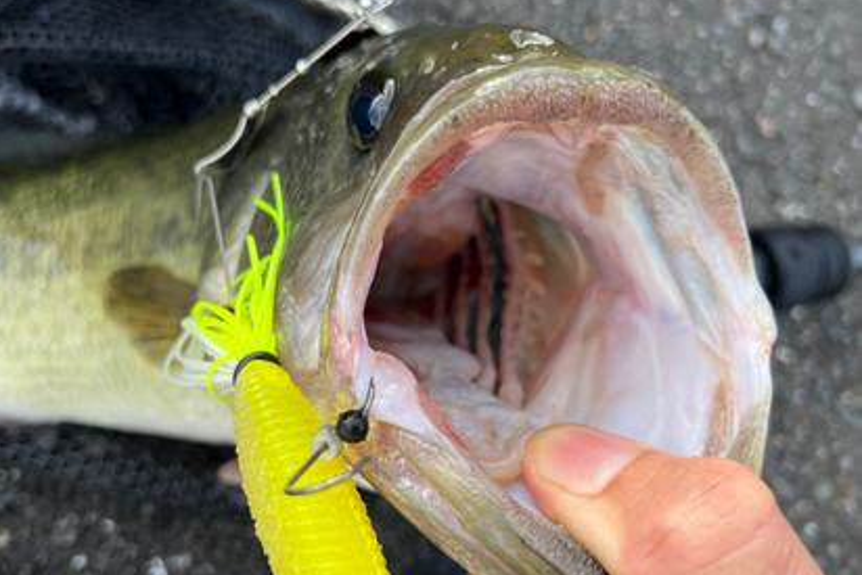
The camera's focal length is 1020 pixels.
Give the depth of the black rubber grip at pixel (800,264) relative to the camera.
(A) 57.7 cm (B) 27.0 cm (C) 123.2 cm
B
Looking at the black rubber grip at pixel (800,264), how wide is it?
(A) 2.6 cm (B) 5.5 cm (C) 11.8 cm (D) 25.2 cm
A
